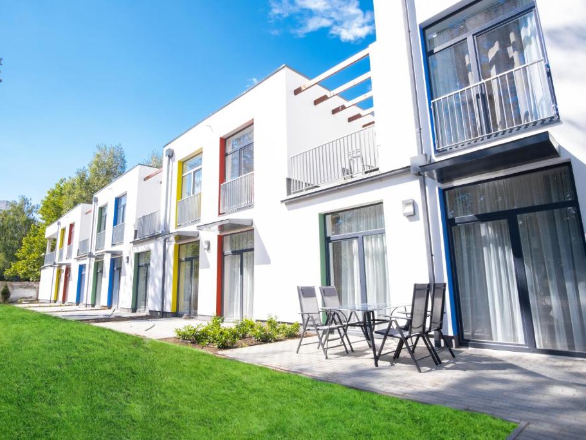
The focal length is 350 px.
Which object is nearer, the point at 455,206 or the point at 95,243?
the point at 455,206

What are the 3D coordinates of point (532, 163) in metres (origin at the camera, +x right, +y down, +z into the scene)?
(3.55, -0.84, 5.39)

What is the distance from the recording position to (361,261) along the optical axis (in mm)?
7664

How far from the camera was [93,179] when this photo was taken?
3529cm

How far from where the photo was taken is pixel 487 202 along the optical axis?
19.6 ft

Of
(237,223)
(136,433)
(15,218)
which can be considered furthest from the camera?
(15,218)

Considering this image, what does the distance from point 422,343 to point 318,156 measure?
5157mm

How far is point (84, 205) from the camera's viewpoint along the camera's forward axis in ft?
80.6

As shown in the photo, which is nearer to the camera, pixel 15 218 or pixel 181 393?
pixel 181 393

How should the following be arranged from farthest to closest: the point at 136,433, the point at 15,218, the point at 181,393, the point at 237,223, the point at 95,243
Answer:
1. the point at 15,218
2. the point at 95,243
3. the point at 237,223
4. the point at 181,393
5. the point at 136,433

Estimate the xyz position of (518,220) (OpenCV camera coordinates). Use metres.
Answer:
(3.49, 0.01, 5.63)

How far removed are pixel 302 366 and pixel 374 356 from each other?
40.6 inches

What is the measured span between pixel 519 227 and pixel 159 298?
1203 cm

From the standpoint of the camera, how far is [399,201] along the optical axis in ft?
22.5

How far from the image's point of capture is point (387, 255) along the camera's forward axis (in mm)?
7084

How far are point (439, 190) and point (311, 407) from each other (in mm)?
4585

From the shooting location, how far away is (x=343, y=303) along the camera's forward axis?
7.98m

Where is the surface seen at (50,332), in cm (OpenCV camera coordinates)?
(-517, 240, 738)

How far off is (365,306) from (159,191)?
47.4 ft

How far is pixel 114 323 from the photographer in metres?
10.7

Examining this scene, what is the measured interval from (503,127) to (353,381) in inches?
189

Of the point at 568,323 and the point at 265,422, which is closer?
the point at 265,422

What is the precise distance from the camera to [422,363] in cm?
487
